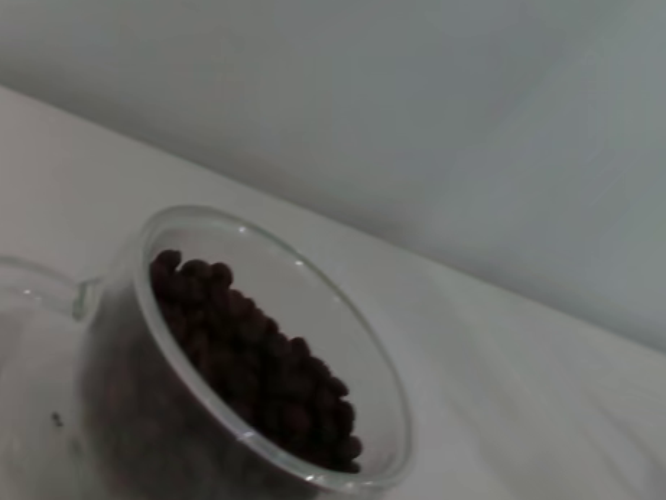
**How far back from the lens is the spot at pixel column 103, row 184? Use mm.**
Roughly 375 mm from the viewpoint.

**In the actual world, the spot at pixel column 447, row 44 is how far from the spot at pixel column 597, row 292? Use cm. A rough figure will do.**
Looks like 34 cm.

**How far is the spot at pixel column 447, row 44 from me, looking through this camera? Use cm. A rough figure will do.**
The depth is 47 cm.

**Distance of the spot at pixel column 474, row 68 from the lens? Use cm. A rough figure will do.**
Approximately 49 cm.

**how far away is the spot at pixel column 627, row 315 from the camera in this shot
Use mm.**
It's about 782 mm away.

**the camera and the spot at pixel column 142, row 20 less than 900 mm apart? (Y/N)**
Y.

